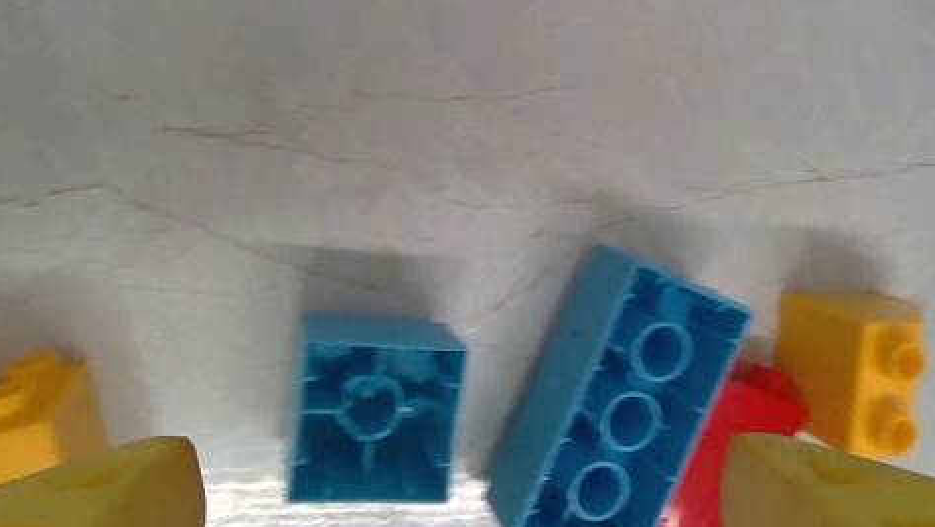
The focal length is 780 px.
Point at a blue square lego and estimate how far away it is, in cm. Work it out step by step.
Location: (379, 385)
Edge pixels: (371, 500), (386, 317)
Apparent size = √((386 - 371)² + (500 - 317)²) = 184 px
Real size ≈ 3.5 cm
Depth = focal length · real size / apparent size = 780 · 3.5 / 184 = 14.8 cm
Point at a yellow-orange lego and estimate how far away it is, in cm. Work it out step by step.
Location: (849, 346)
Edge pixels: (778, 365), (918, 380)
Apparent size = √((918 - 778)² + (380 - 365)²) = 141 px
Real size ≈ 3.1 cm
Depth = focal length · real size / apparent size = 780 · 3.1 / 141 = 17.1 cm
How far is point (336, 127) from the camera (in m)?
0.162
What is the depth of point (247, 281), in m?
0.161
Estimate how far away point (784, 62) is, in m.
0.188
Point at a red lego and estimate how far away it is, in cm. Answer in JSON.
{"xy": [762, 401], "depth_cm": 17.7}
